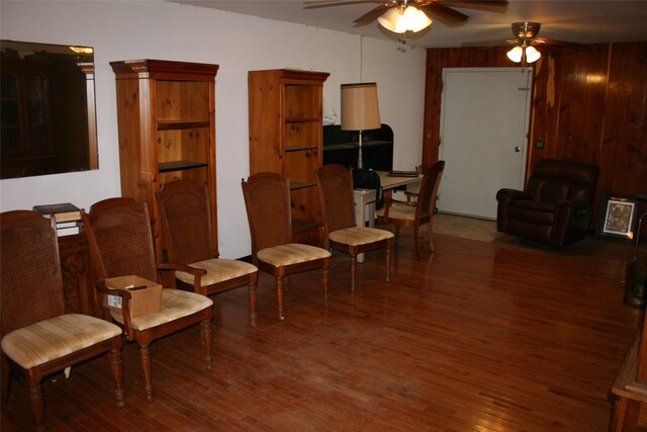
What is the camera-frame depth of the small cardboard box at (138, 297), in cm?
305.9
